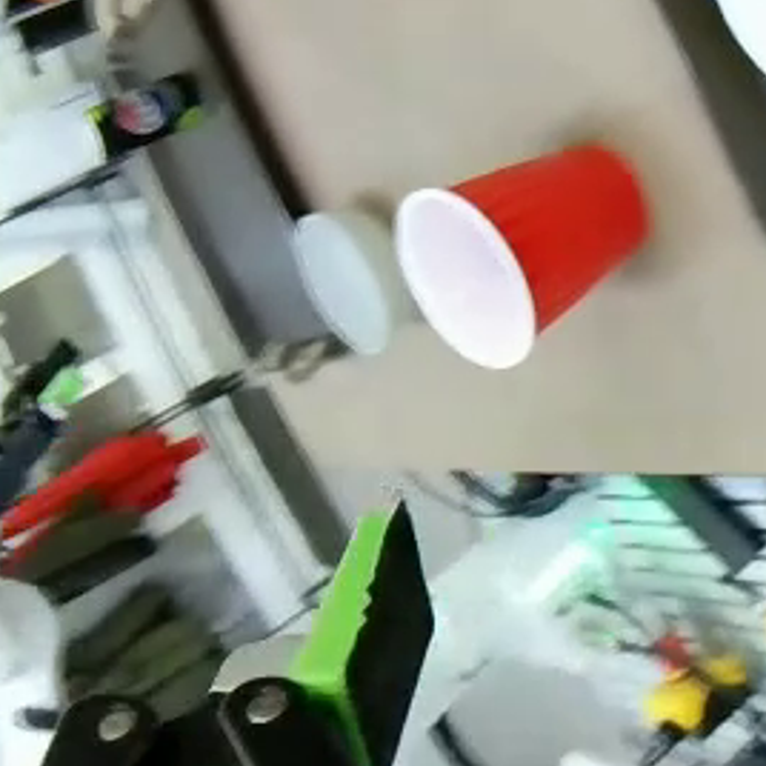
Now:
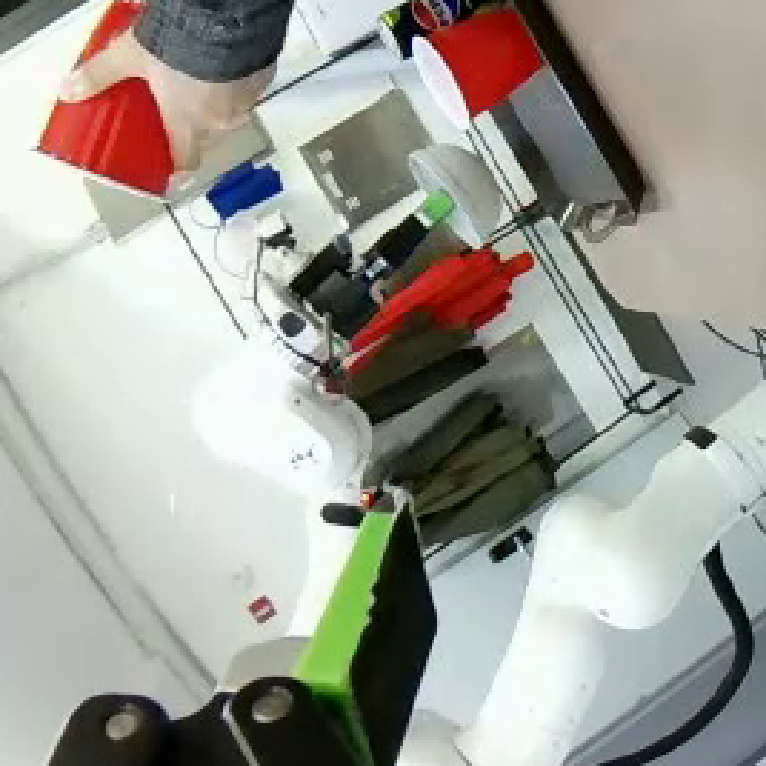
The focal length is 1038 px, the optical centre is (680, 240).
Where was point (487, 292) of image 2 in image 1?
[155, 477]
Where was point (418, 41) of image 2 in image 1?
[122, 147]
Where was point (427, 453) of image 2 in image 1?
[98, 644]
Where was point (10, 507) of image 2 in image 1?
out of view
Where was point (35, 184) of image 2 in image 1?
out of view
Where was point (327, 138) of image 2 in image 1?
out of view
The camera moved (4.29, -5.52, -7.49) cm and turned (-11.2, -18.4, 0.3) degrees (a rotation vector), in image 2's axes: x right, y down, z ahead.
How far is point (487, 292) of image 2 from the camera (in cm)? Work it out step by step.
Match in image 1: (155, 477)
Lens distortion: too large to triangulate
Estimated depth ≈ 382.2 cm
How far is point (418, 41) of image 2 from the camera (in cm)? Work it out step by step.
Match in image 1: (122, 147)
Lens distortion: too large to triangulate
Estimated depth ≈ 97.0 cm
